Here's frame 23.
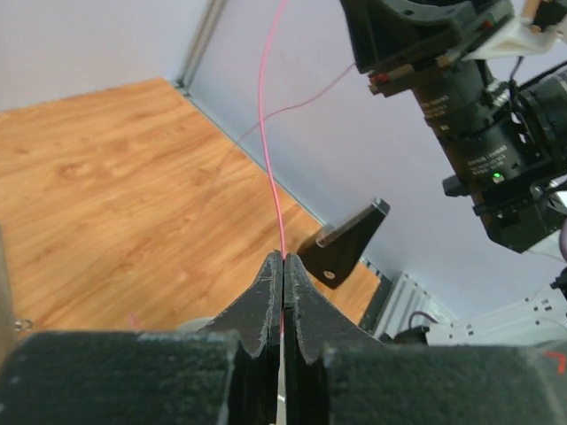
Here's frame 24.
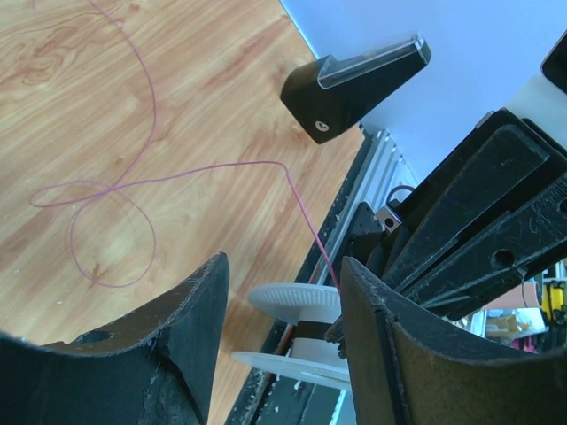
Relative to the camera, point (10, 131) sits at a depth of 312 mm.
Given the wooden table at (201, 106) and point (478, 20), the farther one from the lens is point (478, 20).
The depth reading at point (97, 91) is 371 mm.
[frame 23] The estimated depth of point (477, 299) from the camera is 873 mm.
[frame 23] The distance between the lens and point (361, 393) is 32 mm.
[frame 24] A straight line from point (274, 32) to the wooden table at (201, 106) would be 216 mm long.
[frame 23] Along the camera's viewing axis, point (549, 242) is 355 mm out.
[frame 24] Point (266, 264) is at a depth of 487 mm.
